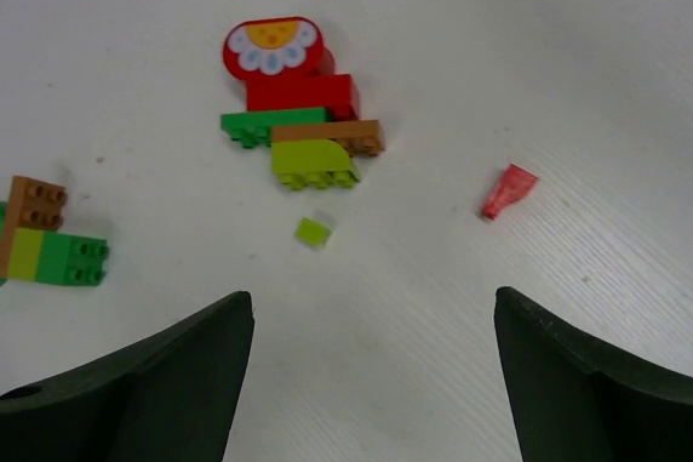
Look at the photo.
Q1. In a photo editor, should I drag the yellow-green brick at column 28, row 240 right or left to bring it horizontally closer to the red block at column 332, row 92?
A1. right

Q2. Quick one: tapping the red block at column 332, row 92 to move it farther from the yellow-green brick at column 28, row 240. left or right side, as seen in the image?
A2. left

Q3. If each object's y is its pixel distance from the top edge of the image, which is nearer zero, the yellow-green brick at column 28, row 240 or the red block at column 332, row 92?
A3. the red block

Q4. Taking x to grow rightward, would the offset dx = x_centre - x_object for the green brick at column 70, row 260 be positive or negative?
A4. positive

